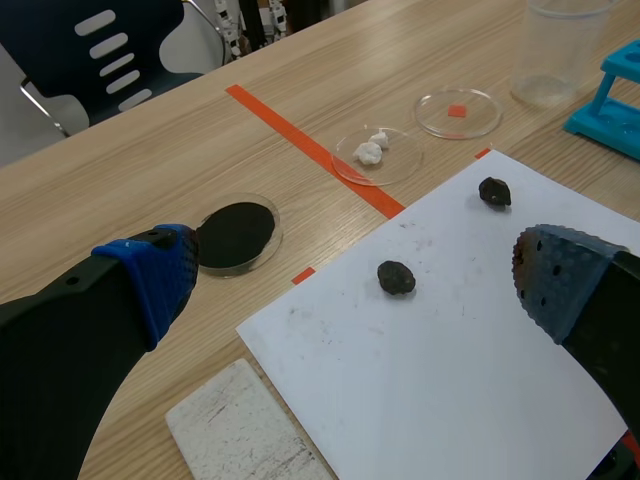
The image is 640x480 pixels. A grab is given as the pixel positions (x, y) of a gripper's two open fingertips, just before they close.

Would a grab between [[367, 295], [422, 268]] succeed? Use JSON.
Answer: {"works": true}

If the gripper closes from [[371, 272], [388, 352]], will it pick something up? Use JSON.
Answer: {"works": false, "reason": "slips"}

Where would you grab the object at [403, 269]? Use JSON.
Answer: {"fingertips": [[393, 258], [399, 306]]}

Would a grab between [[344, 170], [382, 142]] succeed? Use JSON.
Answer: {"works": false, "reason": "blocked"}

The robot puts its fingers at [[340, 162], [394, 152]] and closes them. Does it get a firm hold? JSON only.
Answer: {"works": true}

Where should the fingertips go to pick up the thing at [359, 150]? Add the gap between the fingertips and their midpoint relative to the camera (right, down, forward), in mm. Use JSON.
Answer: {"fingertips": [[343, 165], [392, 149]], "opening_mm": 54, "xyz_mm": [45, -91, 403]}

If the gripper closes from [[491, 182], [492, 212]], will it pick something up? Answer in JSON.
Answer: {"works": true}

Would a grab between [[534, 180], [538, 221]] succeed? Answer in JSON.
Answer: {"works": false, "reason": "misses"}

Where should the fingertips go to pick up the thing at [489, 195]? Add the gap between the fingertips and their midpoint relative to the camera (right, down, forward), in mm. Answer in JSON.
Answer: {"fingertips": [[491, 222], [494, 173]], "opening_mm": 63, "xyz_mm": [150, -44, 346]}

